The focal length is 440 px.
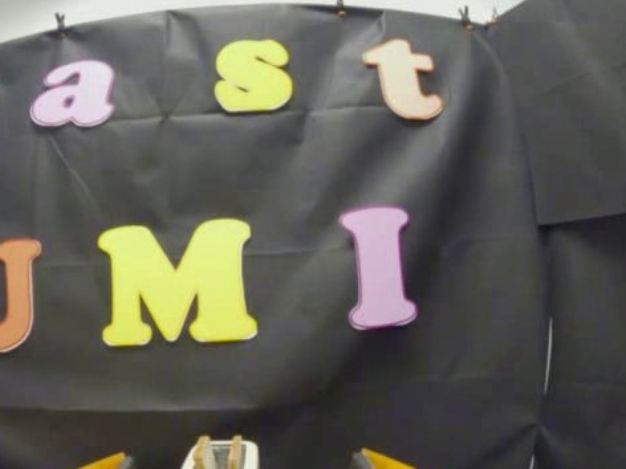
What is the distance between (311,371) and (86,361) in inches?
20.74

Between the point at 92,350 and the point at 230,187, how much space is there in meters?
0.55

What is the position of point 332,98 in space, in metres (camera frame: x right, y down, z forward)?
(0.065, -0.424, 1.119)

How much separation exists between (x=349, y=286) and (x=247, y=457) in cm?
49.2

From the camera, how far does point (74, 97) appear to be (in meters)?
1.00

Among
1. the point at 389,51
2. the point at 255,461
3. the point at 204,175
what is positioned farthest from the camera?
the point at 389,51

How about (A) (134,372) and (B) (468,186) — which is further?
(B) (468,186)

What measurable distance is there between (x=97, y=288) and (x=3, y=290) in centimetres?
26.0

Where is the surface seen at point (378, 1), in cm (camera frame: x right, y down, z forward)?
(26.7, -92.7, 126.5)

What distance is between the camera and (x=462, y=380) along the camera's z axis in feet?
3.15

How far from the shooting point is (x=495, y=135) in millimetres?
1132

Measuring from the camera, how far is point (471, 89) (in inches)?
45.77

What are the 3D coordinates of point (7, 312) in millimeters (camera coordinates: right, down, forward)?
(-737, 192, 825)

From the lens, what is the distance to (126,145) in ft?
3.26

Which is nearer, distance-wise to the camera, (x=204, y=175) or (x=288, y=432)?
(x=288, y=432)

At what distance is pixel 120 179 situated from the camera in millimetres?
970

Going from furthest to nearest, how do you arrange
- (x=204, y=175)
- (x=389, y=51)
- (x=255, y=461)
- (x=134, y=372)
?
(x=389, y=51)
(x=204, y=175)
(x=134, y=372)
(x=255, y=461)

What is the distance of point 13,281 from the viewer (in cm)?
84.0

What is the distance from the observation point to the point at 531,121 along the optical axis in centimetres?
108.2

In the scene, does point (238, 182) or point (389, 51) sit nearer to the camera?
point (238, 182)

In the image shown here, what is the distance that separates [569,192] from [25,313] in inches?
54.82

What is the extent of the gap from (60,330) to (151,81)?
78.9cm

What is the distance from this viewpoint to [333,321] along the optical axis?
37.33 inches
